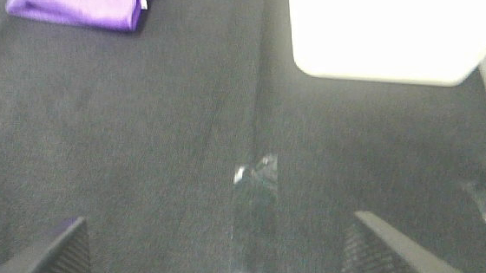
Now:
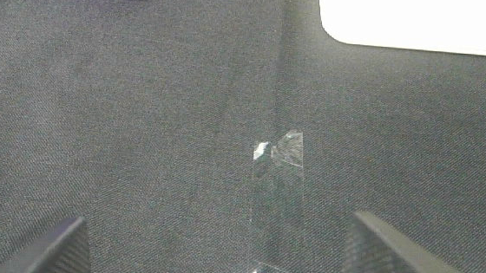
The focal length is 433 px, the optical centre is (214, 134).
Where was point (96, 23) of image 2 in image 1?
[94, 61]
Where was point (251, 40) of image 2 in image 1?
[231, 74]
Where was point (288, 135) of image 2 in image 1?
[264, 160]
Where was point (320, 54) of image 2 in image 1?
[292, 85]
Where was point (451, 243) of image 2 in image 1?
hidden
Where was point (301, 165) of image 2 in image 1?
[275, 187]
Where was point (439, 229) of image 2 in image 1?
hidden
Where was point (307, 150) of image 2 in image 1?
[281, 173]
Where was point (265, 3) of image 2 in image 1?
[244, 40]
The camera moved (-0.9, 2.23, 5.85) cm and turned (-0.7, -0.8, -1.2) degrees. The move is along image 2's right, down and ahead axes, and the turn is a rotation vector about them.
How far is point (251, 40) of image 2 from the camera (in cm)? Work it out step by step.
In image 1: (231, 74)
Lens distortion: small
Without the rotation = (231, 74) rotated by (0.7, 0.8, 1.2) degrees = (238, 69)
Disparity in y = 69 - 40 = 29 px
Pixels from centre = 69 - 134 = -65 px
Depth = (focal length * move down - pixels from centre * move ahead) / disparity = (433 * 2.23 - (-65) * 5.85) / 29 = (965.59 - (-380.25)) / 29 = 1345.84 / 29 = 46.4 cm
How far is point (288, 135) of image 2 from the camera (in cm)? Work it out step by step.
In image 1: (264, 160)
Lens distortion: small
Without the rotation = (264, 160) rotated by (0.7, 0.8, 1.2) degrees = (270, 156)
Disparity in y = 156 - 135 = 21 px
Pixels from centre = 156 - 134 = 22 px
Depth = (focal length * move down - pixels from centre * move ahead) / disparity = (433 * 2.23 - 22 * 5.85) / 21 = (965.59 - 128.7) / 21 = 836.89 / 21 = 39.9 cm
